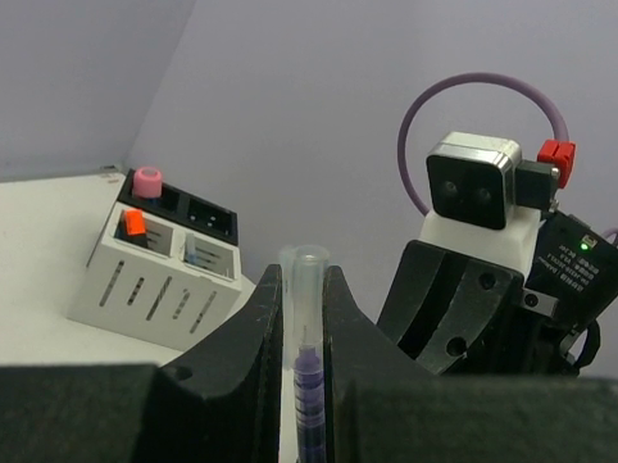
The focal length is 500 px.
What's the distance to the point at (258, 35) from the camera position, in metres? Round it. Approximately 0.94 m.
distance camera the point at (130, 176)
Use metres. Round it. The point at (130, 176) sits about 0.78 m away.
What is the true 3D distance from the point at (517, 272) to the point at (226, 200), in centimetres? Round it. Somewhere around 84 cm.
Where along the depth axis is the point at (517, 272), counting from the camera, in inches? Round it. I'd estimate 9 in.
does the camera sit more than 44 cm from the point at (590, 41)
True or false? true
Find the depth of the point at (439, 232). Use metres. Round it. Maybe 0.25 m.
